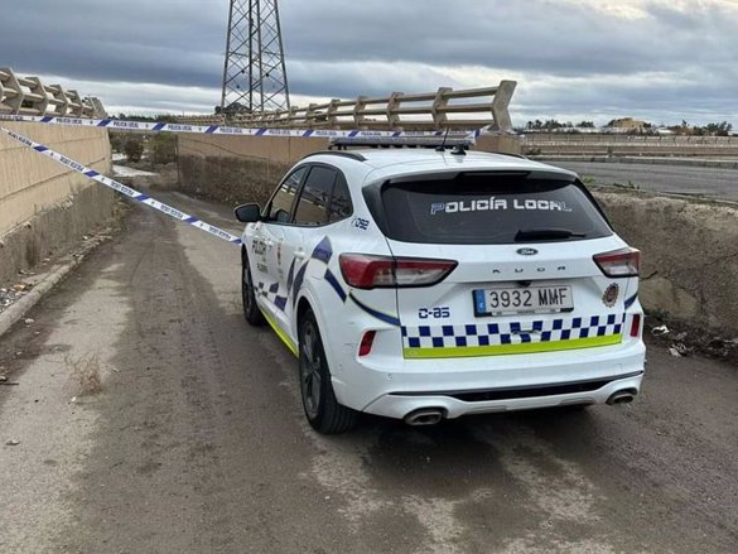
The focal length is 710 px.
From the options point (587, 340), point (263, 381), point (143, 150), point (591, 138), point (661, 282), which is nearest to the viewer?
point (587, 340)

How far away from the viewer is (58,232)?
1211 centimetres

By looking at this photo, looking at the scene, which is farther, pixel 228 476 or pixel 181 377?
pixel 181 377

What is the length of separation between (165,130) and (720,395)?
345 inches

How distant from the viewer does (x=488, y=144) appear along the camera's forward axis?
11.9 meters

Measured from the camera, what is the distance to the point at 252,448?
13.8 ft

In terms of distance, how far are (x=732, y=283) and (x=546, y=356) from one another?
315cm

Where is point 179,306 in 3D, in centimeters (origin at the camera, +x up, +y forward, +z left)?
(-33, 812, 217)

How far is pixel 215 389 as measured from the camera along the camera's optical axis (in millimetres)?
5245

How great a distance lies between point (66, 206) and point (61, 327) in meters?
6.72

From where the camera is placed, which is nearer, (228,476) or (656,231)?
(228,476)

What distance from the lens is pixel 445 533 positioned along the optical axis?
330cm

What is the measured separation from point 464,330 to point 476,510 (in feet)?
2.93

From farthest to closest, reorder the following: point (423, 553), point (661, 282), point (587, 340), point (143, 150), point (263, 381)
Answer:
point (143, 150) → point (661, 282) → point (263, 381) → point (587, 340) → point (423, 553)

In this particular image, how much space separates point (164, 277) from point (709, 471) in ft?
26.1

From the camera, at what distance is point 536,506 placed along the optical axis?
11.7ft

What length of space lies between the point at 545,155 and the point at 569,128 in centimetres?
2751

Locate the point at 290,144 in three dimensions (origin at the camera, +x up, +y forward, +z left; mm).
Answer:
(3965, 21232, 2342)

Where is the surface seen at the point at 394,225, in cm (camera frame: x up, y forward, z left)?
(28, 382, -14)

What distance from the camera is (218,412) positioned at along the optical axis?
15.8 ft

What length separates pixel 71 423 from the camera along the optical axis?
4.61 meters

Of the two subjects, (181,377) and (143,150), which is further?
(143,150)

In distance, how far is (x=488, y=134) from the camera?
38.0ft
